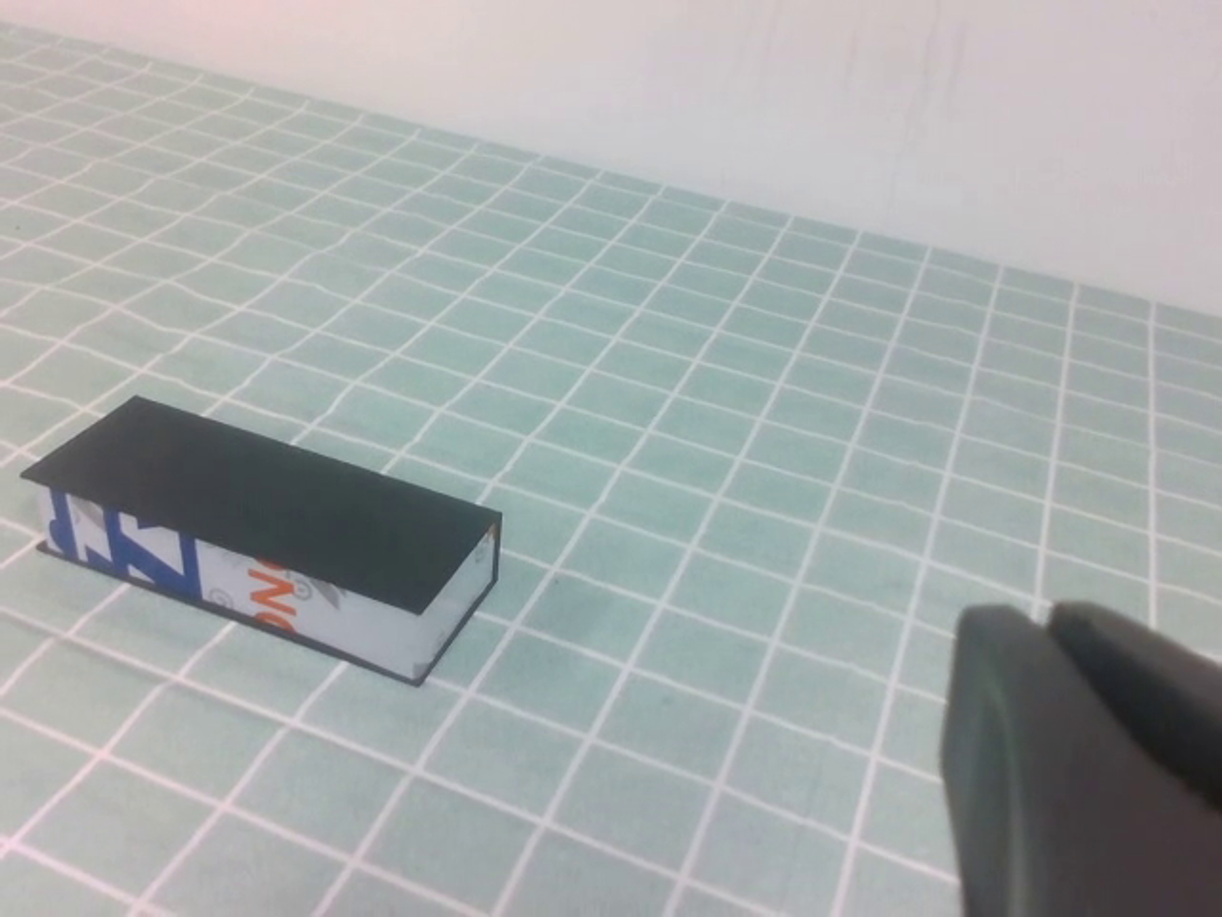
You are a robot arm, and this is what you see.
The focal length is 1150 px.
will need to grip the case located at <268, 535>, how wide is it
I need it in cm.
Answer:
7.8 centimetres
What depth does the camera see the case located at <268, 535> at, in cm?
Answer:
44.8 centimetres
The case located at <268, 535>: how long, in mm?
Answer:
184 millimetres
